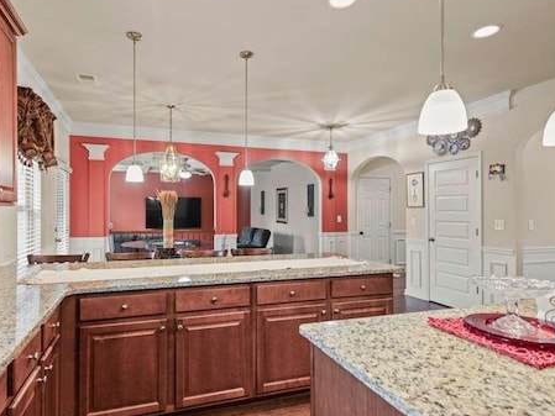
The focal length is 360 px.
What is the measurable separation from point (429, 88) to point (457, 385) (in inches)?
147

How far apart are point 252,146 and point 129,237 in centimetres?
476

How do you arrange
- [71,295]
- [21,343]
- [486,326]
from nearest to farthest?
[21,343] < [486,326] < [71,295]

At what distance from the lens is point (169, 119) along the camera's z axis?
5.12m

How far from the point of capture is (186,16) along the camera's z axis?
2.49 meters

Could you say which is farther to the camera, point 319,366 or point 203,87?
point 203,87

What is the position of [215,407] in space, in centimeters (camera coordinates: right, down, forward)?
(-42, 135, 243)

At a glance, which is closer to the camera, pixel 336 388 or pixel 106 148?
pixel 336 388

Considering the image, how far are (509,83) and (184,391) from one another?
428 centimetres

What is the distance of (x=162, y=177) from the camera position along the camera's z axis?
4658 mm

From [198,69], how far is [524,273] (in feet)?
14.1

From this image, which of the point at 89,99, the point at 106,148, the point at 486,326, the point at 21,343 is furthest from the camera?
the point at 106,148

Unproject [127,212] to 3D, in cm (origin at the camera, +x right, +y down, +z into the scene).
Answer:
(-406, 14, 953)

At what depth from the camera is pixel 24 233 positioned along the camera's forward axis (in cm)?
330

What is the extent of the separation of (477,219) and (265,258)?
9.58ft

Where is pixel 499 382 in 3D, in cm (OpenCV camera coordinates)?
(60, 47, 103)

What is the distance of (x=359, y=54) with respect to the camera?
3.20m

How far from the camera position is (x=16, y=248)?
2930mm

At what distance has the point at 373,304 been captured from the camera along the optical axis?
2785mm

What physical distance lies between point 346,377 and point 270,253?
2594 millimetres

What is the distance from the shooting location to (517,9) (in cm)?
255

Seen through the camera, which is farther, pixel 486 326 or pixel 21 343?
pixel 486 326

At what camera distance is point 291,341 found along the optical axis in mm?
2513
